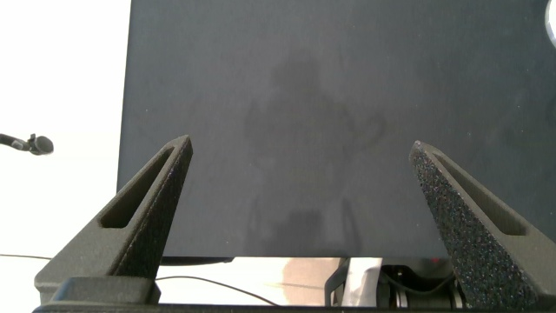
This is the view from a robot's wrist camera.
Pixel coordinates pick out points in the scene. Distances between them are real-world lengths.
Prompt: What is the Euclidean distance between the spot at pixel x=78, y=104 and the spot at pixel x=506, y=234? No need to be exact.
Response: Roughly 0.47m.

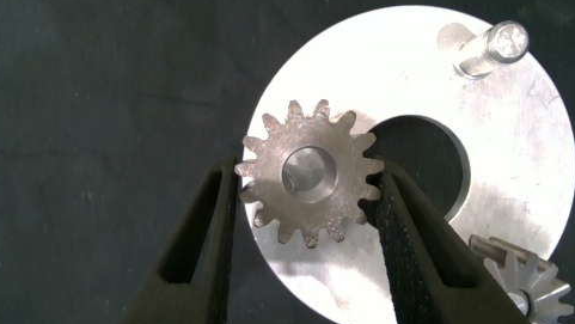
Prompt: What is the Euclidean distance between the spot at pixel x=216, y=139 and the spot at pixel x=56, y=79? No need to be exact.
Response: Roughly 0.07m.

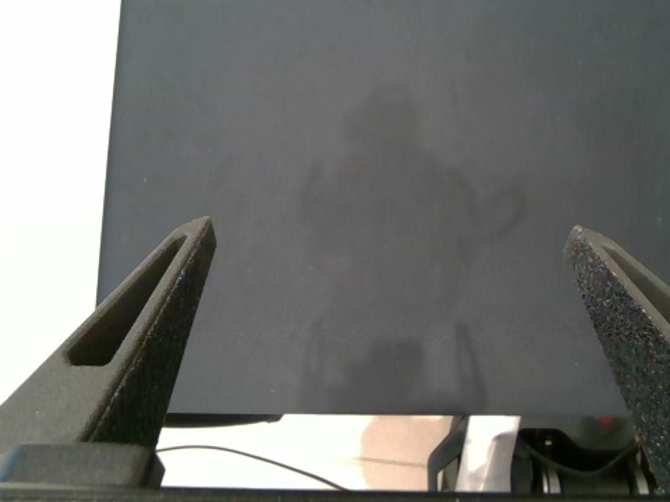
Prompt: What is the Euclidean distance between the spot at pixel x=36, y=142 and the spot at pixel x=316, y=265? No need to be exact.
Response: Roughly 0.27m.

